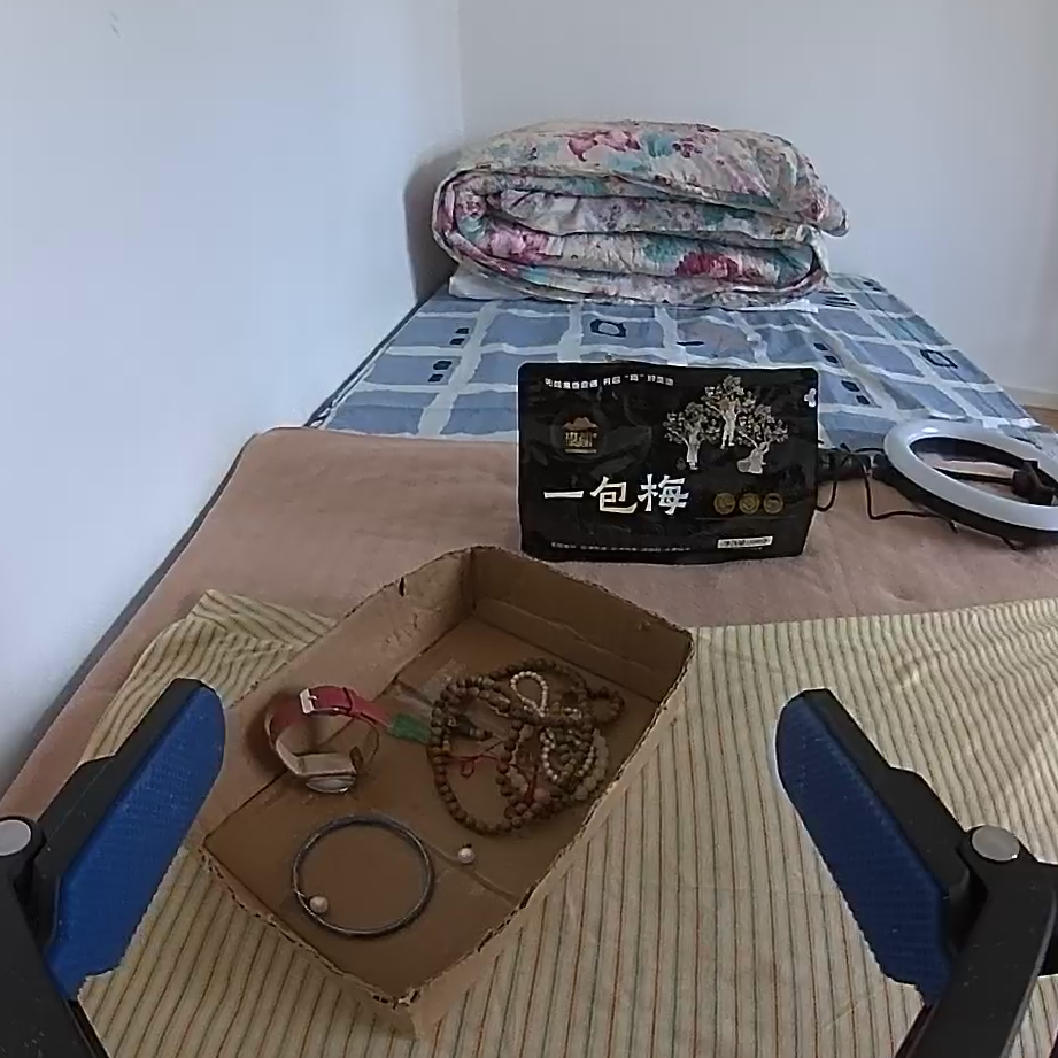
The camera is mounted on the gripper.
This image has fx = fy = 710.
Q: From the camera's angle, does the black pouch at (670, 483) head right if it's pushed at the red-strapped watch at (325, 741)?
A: no
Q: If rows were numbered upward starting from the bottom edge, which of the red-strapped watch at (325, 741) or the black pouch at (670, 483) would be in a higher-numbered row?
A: the black pouch
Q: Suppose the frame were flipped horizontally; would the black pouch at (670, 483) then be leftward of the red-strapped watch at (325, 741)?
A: yes
